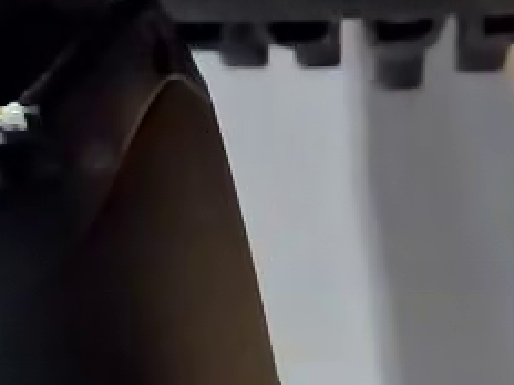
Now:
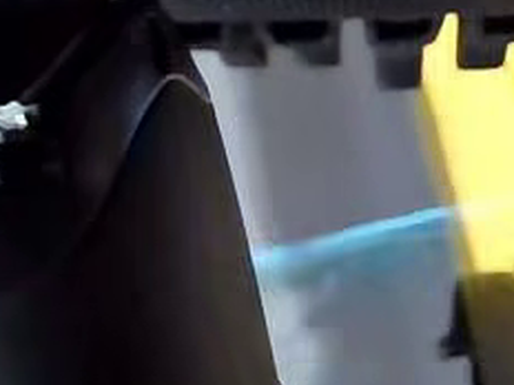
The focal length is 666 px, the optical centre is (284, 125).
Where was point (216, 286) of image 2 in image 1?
on the gripper
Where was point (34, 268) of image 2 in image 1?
on the gripper
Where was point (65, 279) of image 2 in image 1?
on the gripper
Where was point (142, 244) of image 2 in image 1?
on the gripper
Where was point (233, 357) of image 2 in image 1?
on the gripper
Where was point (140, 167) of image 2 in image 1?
on the gripper
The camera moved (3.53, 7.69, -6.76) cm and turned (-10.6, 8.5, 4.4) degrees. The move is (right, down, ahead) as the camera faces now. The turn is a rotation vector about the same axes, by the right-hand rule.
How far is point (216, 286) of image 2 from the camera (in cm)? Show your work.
Same point in image 1: it moves with the camera, so can't triangulate
Depth ≈ 7.3 cm
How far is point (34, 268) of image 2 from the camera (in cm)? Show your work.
Same point in image 1: it moves with the camera, so can't triangulate
Depth ≈ 5.4 cm
